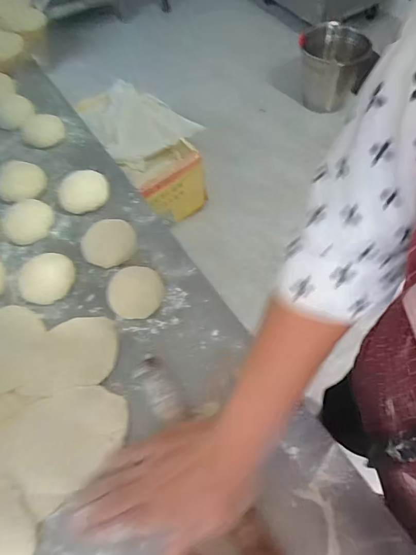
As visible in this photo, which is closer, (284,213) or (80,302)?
(80,302)

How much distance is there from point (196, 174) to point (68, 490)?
1.215 m

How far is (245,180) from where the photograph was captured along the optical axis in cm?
158.3

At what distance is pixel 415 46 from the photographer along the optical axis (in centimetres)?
18.2

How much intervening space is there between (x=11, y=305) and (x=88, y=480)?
23.3cm

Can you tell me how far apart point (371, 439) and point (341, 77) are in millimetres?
1666

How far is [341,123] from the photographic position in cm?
172.7

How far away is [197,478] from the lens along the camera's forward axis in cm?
31.1

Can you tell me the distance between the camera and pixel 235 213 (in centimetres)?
154.9

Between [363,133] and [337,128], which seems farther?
[337,128]

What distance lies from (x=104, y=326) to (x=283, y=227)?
1.231 metres

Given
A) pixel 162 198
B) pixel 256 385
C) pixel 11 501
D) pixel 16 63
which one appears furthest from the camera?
pixel 162 198

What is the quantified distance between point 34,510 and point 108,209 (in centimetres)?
36.4

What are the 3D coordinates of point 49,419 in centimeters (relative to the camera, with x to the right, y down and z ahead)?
(-16.4, 14.7, 39.5)

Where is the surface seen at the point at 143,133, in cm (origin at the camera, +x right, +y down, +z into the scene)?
(-24.6, -54.7, 145.6)

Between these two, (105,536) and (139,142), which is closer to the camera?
(105,536)

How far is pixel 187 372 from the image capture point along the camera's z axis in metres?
0.422

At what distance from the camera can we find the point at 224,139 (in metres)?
1.622

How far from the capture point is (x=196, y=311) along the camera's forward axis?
45.8 cm

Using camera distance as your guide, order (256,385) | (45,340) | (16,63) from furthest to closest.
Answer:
1. (16,63)
2. (45,340)
3. (256,385)

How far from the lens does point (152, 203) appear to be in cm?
141.5

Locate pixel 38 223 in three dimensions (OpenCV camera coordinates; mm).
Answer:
(-234, -75, 527)

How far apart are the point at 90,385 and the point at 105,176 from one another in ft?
1.012
